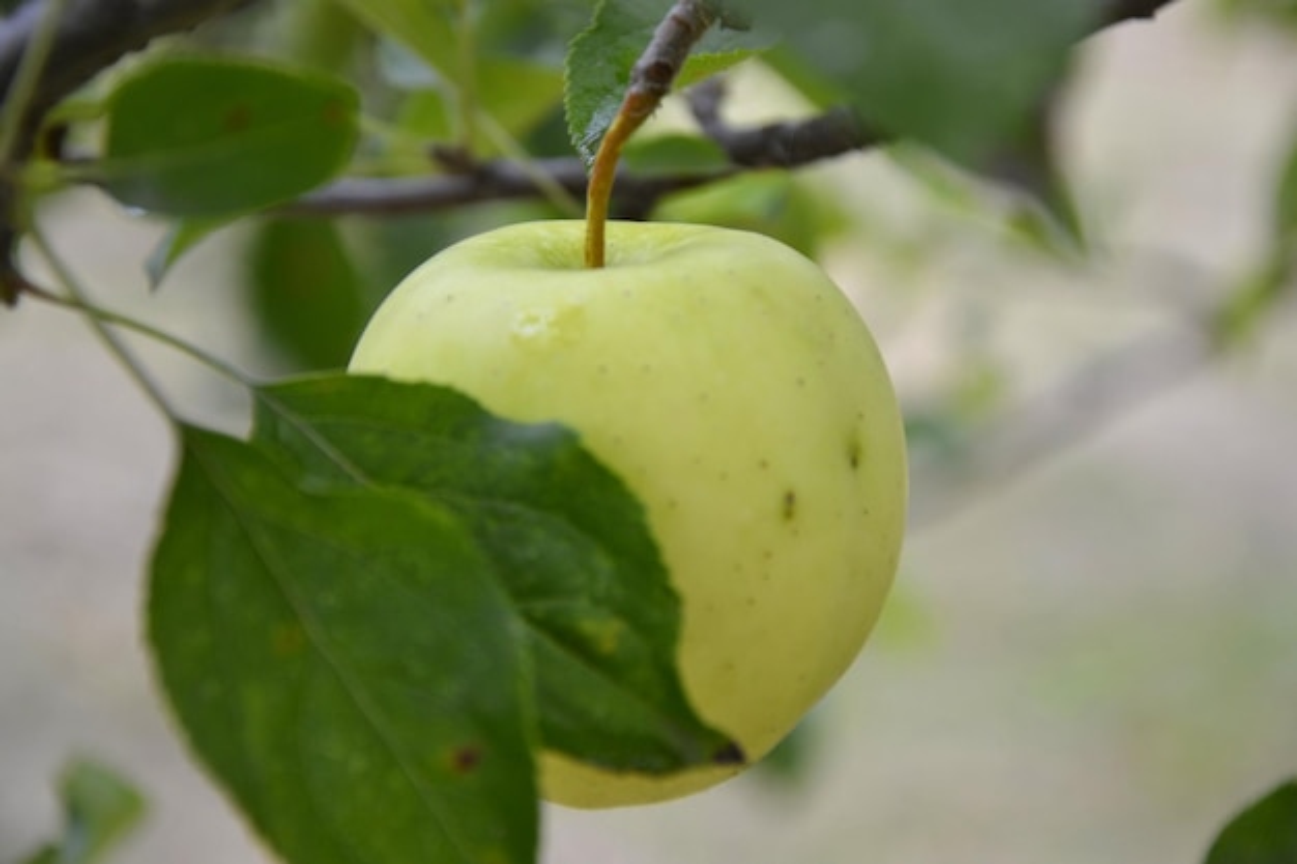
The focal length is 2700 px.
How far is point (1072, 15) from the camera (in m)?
0.222
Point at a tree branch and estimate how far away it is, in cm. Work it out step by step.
Pixel: (483, 187)
Endpoints: (280, 208), (736, 170)
Size in pixels = sqrt((736 - 280)**2 + (208 - 170)**2) = 458 px
Real size ~ 8.3 cm
Depth = focal length * real size / size in pixels = 2700 * 8.3 / 458 = 48.9 cm
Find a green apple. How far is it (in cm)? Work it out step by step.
Pixel: (690, 442)
Endpoints: (533, 226), (848, 661)
Size in pixels = sqrt((848 - 533)**2 + (661 - 226)**2) = 537 px
Real size ~ 6.4 cm
Depth = focal length * real size / size in pixels = 2700 * 6.4 / 537 = 32.2 cm
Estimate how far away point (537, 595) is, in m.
0.301
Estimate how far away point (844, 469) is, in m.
0.328
